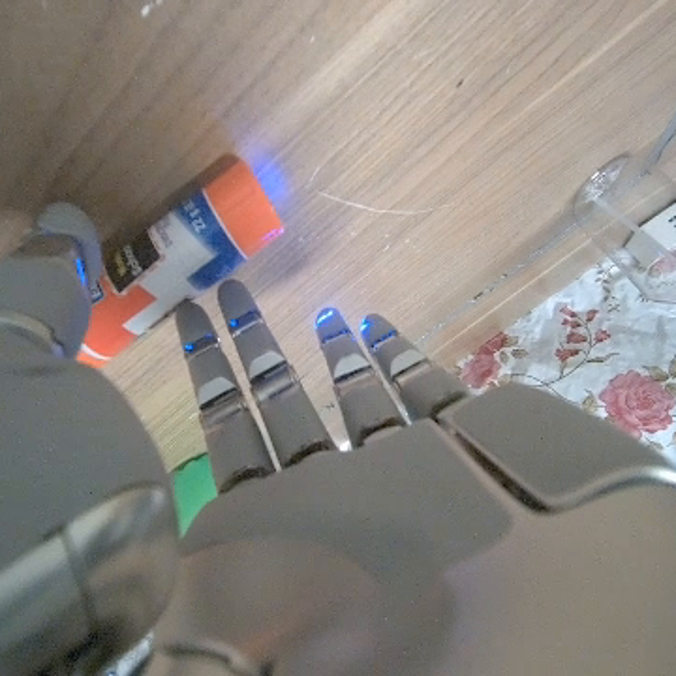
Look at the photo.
What's the minimum gripper opening that fits around the orange cap at x=241, y=203 in cm? Just the number.
1.6
Is the orange cap at x=241, y=203 or the bottle at x=658, y=233 the nearer one?
orange cap
